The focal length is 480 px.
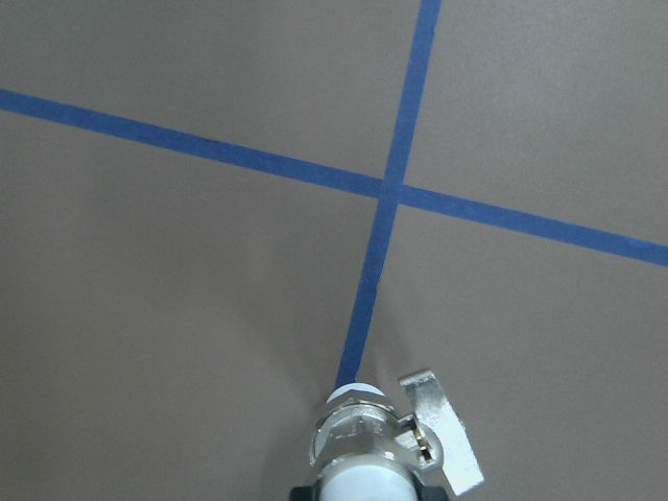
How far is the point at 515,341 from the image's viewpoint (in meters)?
0.24

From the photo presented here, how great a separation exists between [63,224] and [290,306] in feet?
0.39

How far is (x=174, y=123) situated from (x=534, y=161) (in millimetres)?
181

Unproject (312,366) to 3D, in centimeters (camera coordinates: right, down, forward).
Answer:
(-1.1, 5.7, 24.2)

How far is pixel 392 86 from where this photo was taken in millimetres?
242

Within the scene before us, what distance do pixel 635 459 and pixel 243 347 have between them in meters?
0.21

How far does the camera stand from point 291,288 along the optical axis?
0.24 meters

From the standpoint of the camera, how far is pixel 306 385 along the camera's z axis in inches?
9.54

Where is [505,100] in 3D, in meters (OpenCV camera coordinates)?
(0.086, -0.076, 0.243)

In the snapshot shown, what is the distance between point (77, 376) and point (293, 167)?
150 mm

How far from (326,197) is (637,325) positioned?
0.17m

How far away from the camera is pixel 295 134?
0.793ft

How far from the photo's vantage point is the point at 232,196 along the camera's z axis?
0.792 feet

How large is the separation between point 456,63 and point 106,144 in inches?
7.06

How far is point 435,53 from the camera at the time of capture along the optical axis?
0.24 m

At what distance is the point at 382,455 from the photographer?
155mm

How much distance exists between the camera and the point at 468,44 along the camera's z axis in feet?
0.80

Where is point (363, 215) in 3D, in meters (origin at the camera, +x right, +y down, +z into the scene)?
(0.015, -0.019, 0.242)
